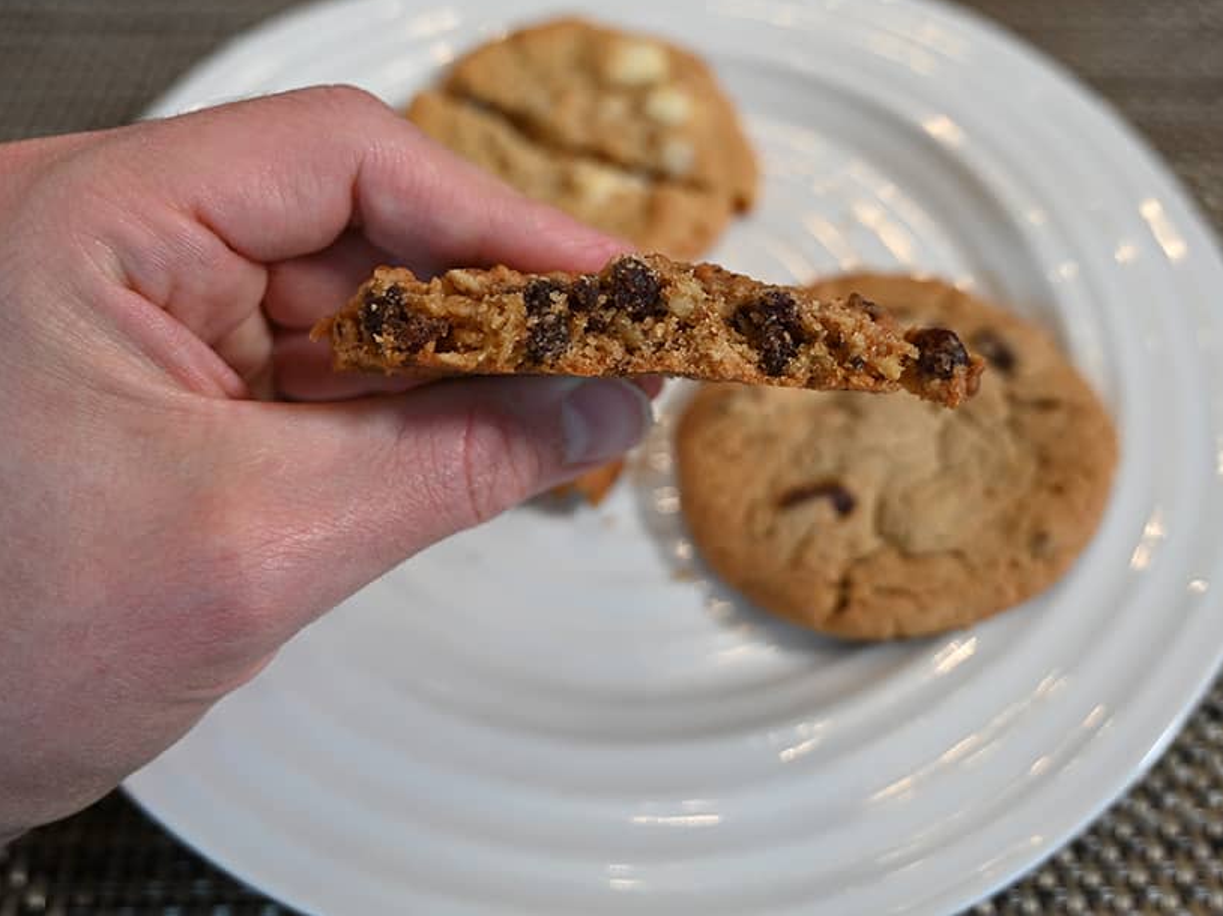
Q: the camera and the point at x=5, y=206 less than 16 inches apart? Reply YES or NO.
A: YES
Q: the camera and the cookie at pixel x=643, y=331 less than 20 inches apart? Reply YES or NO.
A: YES
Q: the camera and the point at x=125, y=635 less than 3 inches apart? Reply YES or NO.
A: NO
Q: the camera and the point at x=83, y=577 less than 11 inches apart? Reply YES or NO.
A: YES
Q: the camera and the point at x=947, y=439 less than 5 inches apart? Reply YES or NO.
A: NO
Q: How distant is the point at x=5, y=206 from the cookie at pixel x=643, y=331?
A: 8.7 centimetres
